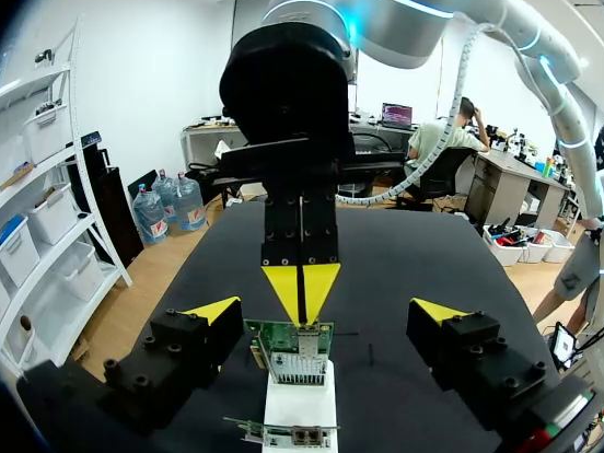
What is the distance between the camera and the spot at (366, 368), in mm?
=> Approx. 248 mm.
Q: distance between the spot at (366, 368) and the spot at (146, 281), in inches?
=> Approx. 63.6 in.
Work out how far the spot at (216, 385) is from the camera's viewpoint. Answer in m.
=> Approx. 0.226 m.
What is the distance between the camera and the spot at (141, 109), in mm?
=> Approx. 1610 mm.
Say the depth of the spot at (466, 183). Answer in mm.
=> Approx. 2269 mm.
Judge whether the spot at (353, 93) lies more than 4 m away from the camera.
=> No.
